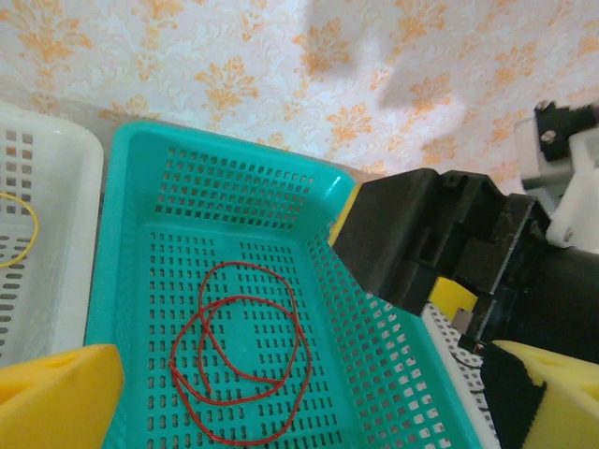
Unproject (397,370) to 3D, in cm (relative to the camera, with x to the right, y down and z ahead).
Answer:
(9.0, 12.9, 32.4)

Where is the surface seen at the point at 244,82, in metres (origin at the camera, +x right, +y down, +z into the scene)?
(-0.047, -0.134, 0.345)

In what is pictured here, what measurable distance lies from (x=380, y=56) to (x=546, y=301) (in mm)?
292

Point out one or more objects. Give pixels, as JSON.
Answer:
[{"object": "yellow cable", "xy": [36, 224]}, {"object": "red cable", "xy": [244, 267]}]

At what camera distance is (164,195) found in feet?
1.255

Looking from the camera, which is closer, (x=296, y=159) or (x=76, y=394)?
(x=76, y=394)

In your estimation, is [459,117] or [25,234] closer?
[25,234]

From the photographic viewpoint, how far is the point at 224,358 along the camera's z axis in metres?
0.327

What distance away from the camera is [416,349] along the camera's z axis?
315 mm

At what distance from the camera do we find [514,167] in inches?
21.28

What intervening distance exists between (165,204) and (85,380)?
1.070 ft

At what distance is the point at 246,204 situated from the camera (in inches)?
16.61

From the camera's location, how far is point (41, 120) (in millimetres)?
287

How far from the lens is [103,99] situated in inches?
12.83

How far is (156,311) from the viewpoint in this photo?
33.2 cm

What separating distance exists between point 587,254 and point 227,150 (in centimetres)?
31.0

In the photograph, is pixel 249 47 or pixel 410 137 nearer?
pixel 249 47

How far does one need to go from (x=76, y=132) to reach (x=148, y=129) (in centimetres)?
6.0
